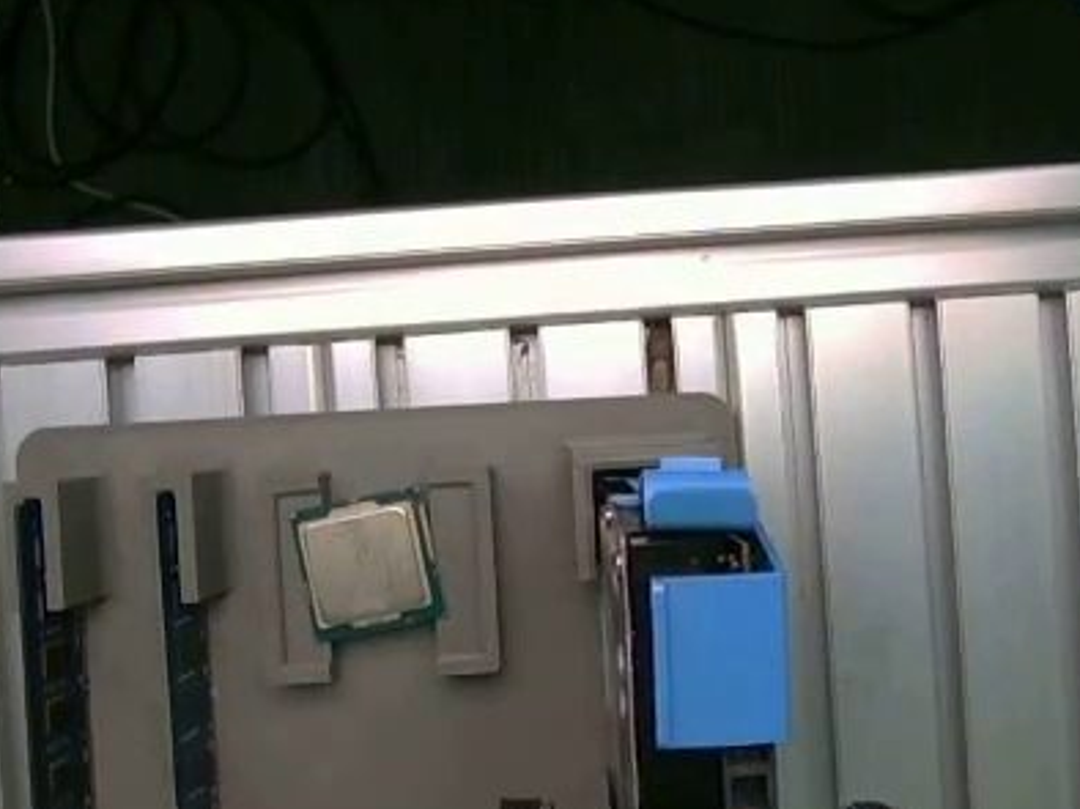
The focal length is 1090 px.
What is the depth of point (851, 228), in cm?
32.5
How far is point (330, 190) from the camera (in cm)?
115.7
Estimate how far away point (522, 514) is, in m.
0.31
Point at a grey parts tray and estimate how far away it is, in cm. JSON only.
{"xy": [374, 752], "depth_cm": 31.2}
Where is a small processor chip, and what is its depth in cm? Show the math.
Location: (368, 555)
Edges: (356, 500), (381, 629)
Size in the image = sqrt((381 - 356)^2 + (629 - 500)^2) = 131 px
Physical size ≈ 3.6 cm
Depth = focal length * physical size / size in the image = 1090 * 3.6 / 131 = 30.0 cm
